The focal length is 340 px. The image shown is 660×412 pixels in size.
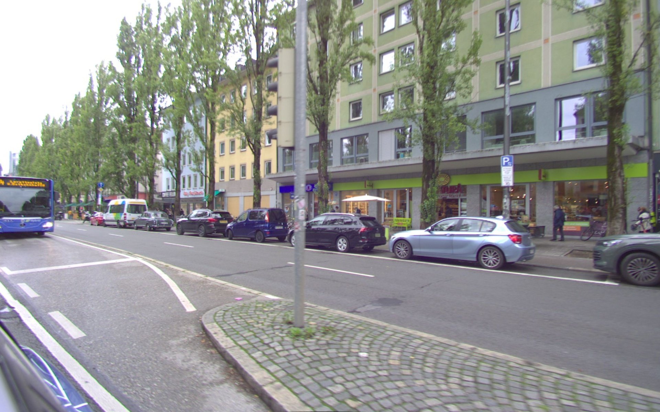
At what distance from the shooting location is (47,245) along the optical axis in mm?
14319

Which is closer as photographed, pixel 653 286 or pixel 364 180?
pixel 653 286

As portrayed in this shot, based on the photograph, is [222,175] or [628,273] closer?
[628,273]

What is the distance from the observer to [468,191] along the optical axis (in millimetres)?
20438

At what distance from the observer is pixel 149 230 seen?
1032 inches

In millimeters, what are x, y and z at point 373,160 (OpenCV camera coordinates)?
(3600, -3166, 25257)

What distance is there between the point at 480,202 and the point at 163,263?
1721 centimetres

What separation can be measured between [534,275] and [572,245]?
8.41m

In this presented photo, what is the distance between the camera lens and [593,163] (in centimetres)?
1643

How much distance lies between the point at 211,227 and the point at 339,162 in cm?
1198

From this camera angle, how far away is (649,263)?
7150mm

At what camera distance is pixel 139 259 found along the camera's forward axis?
32.5 ft

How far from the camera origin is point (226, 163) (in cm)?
3978

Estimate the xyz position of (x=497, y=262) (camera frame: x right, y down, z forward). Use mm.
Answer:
(4672, 1512, 9273)

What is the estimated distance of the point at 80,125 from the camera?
211ft

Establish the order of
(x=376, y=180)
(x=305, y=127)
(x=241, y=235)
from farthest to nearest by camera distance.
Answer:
(x=376, y=180), (x=241, y=235), (x=305, y=127)

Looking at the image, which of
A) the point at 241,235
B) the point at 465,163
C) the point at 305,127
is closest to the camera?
the point at 305,127

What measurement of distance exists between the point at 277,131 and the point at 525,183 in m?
18.5

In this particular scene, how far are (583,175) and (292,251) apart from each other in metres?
14.5

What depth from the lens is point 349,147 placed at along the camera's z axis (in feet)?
95.1

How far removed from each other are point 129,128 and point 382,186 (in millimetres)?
31635

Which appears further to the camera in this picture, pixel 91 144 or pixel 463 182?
pixel 91 144

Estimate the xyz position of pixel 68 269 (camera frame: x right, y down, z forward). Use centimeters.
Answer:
(-629, 154, 840)
